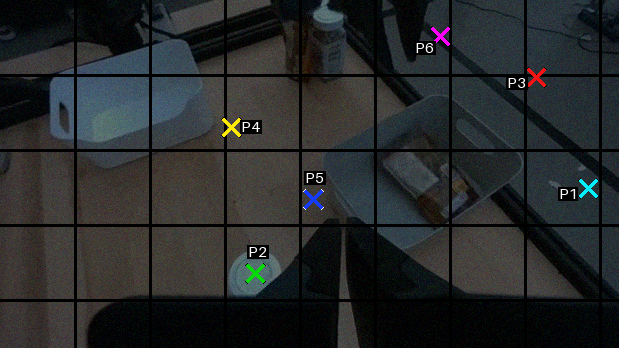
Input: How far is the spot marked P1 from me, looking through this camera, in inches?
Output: 52.2 inches
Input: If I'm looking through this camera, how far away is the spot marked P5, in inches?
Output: 16.2 inches
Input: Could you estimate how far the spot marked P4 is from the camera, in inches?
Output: 19.1 inches
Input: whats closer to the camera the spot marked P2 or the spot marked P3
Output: the spot marked P2
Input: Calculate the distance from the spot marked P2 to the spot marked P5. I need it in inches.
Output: 6.6 inches
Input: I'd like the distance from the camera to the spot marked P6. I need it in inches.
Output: 75.3 inches
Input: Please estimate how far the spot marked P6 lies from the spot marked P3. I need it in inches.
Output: 23.0 inches
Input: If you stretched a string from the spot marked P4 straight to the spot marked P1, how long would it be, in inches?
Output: 61.5 inches
